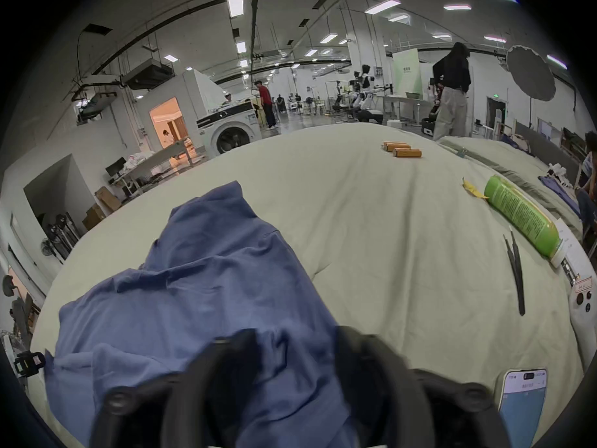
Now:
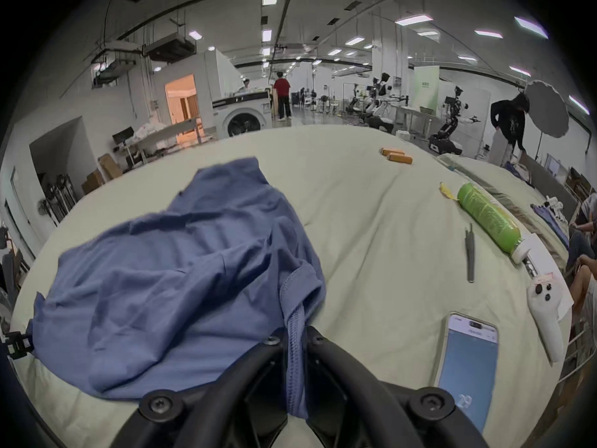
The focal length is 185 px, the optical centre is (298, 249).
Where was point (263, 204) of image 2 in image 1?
[253, 246]
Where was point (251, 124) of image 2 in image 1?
[240, 137]
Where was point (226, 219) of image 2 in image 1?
[210, 273]
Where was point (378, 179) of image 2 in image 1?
[393, 185]
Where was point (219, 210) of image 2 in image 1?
[201, 262]
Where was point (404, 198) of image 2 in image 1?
[431, 208]
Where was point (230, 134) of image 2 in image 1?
[221, 151]
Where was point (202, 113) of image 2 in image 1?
[190, 133]
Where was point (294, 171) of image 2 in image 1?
[290, 190]
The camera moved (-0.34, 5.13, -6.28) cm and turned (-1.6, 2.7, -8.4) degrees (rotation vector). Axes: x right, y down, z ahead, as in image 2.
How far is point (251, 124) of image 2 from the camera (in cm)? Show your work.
Same point in image 1: (240, 137)
Lens distortion: too large to triangulate
Depth ≈ 164.1 cm
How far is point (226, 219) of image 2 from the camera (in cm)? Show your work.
Same point in image 1: (210, 273)
Lens distortion: too large to triangulate
Depth ≈ 23.9 cm
